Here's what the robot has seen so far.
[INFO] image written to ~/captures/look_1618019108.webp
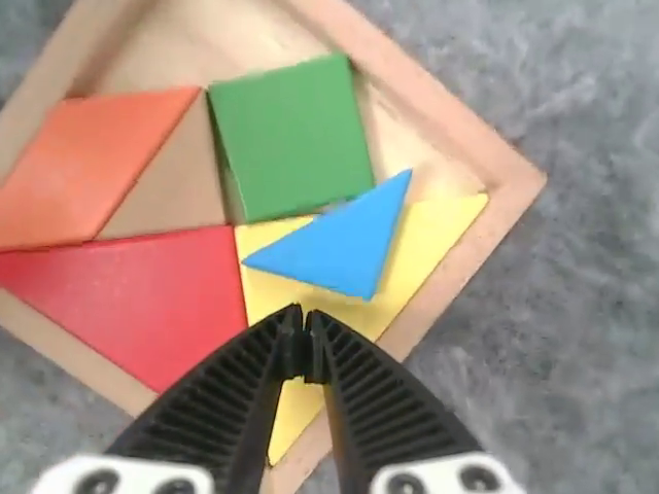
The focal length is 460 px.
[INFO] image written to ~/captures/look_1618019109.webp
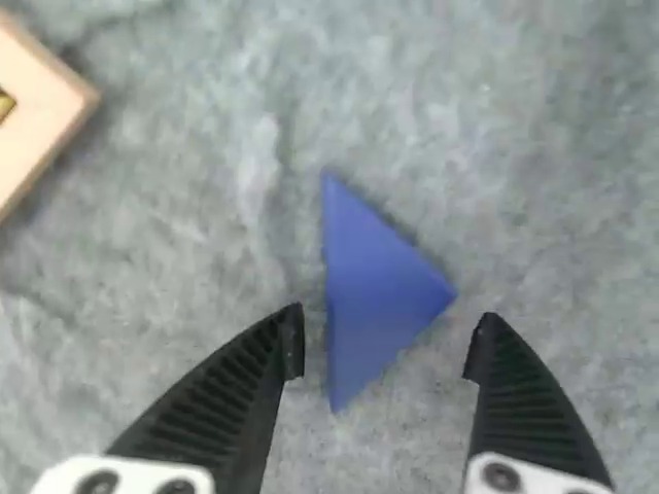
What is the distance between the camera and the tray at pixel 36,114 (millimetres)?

94 mm

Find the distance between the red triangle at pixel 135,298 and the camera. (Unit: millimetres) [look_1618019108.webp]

123 mm

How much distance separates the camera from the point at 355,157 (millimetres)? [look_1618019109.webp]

113 mm

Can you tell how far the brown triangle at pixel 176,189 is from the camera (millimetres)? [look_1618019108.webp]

120 mm

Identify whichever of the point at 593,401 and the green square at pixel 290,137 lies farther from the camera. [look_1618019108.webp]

the point at 593,401

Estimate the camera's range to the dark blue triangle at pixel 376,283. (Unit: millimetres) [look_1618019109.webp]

118 mm

